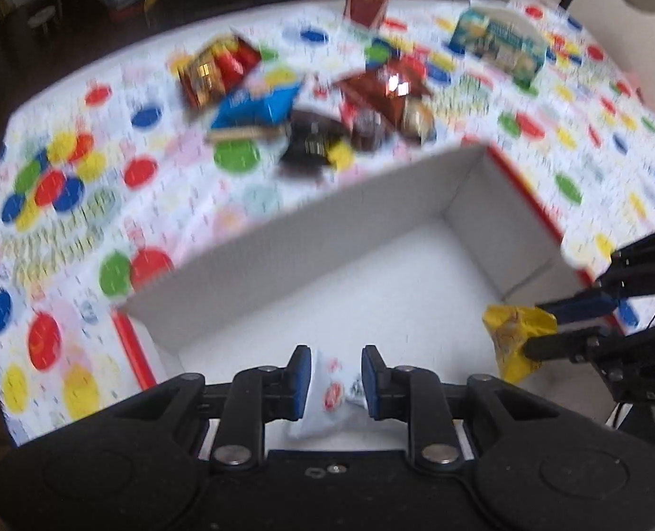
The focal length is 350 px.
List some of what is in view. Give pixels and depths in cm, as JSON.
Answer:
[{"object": "white cardboard box", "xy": [298, 242], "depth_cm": 22.1}, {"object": "blue-green carton", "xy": [497, 44], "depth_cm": 44.7}, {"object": "white snack packet", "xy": [326, 402], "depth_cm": 24.8}, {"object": "yellow-gold snack packet", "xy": [511, 336], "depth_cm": 19.6}]

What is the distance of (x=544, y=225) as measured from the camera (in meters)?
0.224

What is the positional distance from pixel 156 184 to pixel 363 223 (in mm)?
211

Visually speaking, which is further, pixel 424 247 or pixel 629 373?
pixel 424 247

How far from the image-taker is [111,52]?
1.462 m

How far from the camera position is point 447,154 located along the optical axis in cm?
22.8

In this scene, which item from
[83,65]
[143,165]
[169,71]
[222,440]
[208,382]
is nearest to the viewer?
[222,440]

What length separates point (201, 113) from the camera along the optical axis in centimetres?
35.8

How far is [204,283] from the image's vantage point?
0.194 meters

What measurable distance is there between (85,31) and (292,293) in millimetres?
2660

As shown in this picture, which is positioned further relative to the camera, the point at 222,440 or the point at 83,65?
the point at 83,65

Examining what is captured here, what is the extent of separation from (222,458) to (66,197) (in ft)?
1.201

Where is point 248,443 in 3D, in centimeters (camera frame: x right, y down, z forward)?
(-1.6, 3.6, 6.3)

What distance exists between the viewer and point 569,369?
0.810ft

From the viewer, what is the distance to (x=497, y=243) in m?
0.280

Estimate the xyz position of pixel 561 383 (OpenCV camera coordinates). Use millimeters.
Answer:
(213, 108, 257)

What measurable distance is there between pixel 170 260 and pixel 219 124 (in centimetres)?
15.6

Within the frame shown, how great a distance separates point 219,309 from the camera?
0.759ft
